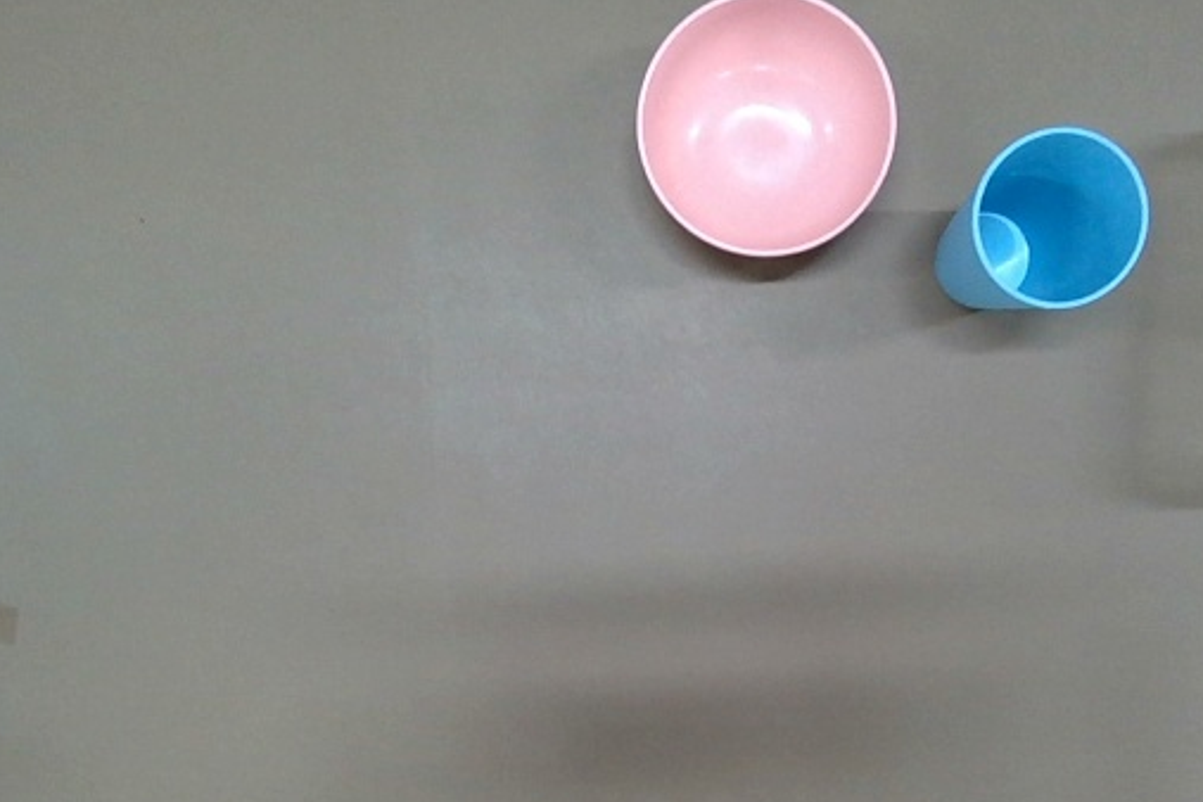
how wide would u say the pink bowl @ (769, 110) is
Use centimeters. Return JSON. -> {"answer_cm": 13.2}
